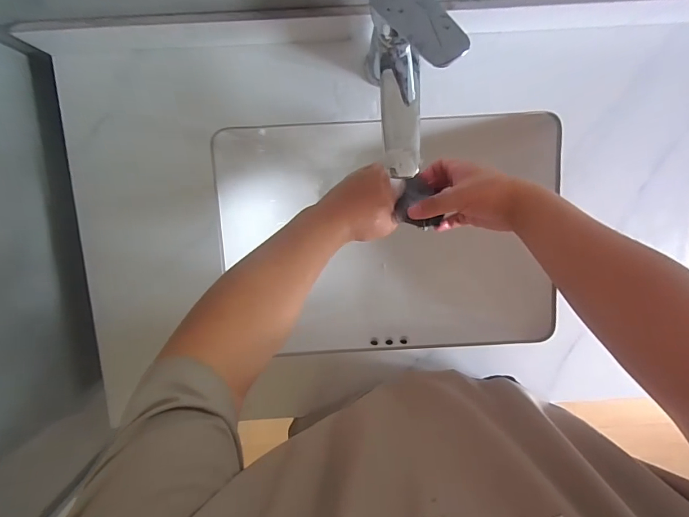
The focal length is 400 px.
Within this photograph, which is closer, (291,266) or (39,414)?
(291,266)

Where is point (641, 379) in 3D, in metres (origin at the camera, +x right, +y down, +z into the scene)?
(0.237, 0.096, 0.315)

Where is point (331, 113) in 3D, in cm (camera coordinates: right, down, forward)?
(-1.7, -18.2, 49.6)

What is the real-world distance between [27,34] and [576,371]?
0.768 meters

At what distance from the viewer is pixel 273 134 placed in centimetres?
54.7

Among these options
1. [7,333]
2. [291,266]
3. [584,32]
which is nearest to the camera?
[291,266]

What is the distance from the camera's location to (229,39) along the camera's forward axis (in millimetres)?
466

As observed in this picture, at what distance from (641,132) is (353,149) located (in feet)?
1.247

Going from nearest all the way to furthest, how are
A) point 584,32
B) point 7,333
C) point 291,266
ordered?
point 291,266
point 7,333
point 584,32

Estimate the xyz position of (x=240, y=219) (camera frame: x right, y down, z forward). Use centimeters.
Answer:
(-14.4, -5.4, 54.9)

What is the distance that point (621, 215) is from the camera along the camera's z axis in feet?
1.682

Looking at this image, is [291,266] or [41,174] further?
[41,174]

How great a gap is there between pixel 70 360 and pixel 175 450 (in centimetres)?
38.7

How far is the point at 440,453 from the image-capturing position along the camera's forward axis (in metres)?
0.288

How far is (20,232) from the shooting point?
0.474 metres

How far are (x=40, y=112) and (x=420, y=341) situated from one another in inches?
22.59

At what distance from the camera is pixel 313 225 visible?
0.429m

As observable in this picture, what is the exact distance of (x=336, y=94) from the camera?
48.4cm

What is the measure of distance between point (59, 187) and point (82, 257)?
0.295ft

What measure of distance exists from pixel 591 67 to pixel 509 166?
0.512 ft

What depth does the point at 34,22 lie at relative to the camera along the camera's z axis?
1.350 ft

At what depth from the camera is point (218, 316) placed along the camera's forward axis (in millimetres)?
332

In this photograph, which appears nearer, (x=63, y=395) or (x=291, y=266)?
(x=291, y=266)
